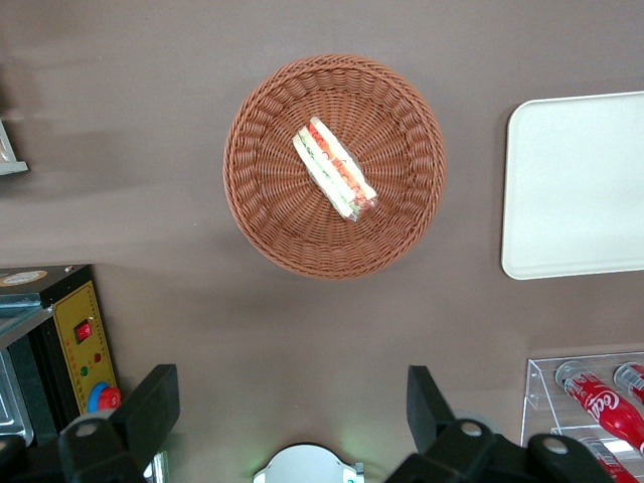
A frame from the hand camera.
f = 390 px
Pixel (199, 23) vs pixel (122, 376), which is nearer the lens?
pixel (199, 23)
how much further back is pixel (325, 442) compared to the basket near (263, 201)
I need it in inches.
5.1
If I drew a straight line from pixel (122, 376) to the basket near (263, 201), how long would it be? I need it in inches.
15.4
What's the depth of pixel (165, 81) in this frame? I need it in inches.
20.9
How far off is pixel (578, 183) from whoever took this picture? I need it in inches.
22.7
